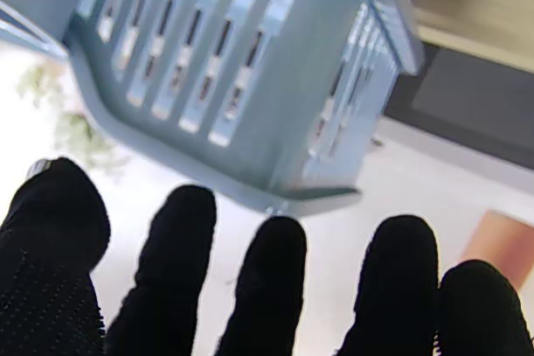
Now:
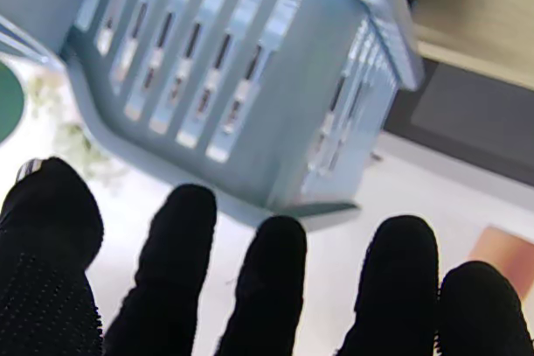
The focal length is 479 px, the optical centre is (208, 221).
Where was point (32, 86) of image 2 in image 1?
[33, 75]
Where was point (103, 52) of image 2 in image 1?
[105, 39]
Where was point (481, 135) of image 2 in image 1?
[481, 119]
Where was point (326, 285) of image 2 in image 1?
[328, 271]
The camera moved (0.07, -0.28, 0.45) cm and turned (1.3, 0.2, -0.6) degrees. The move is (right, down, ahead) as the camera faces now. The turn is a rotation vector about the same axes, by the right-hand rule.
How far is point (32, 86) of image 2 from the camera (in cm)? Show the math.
In image 1: (33, 75)
Lens distortion: small
Without the rotation = (33, 75) rotated by (-1.3, -0.2, 0.6) degrees = (34, 85)
Disparity in x = 34 - 32 = 2 px, too small to triangulate
Estimated depth: about 98.9 cm
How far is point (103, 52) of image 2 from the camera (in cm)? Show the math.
In image 1: (105, 39)
Lens distortion: small
Without the rotation = (105, 39) rotated by (-1.3, -0.2, 0.6) degrees = (106, 50)
Disparity in x = 106 - 103 = 3 px, too small to triangulate
Estimated depth: about 29.1 cm
